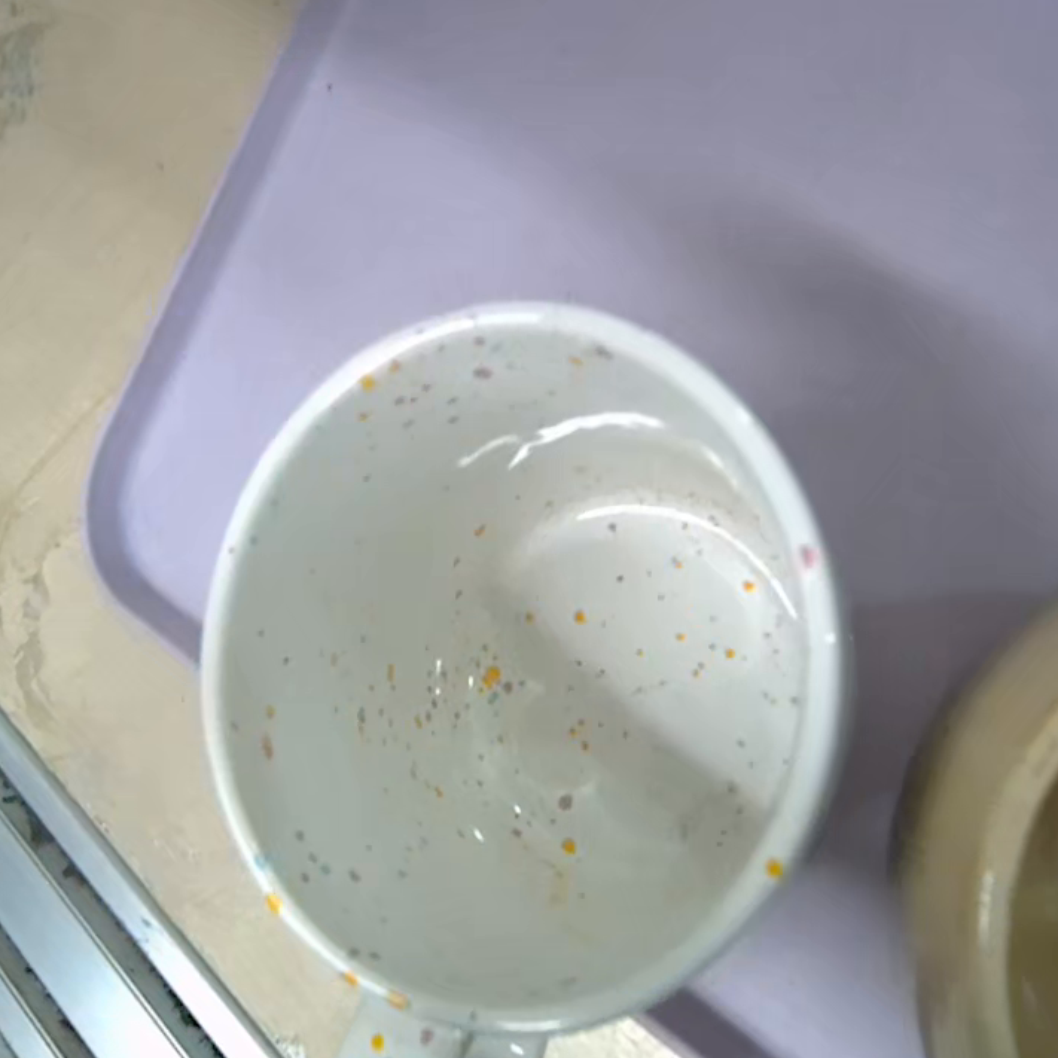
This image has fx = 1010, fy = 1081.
Any idea how wide the speckled white cup is?
A. 85 mm B. 163 mm
A.
Checking: how far is the speckled white cup from my camera right now?
A. 225 mm B. 74 mm C. 43 mm D. 129 mm
A.
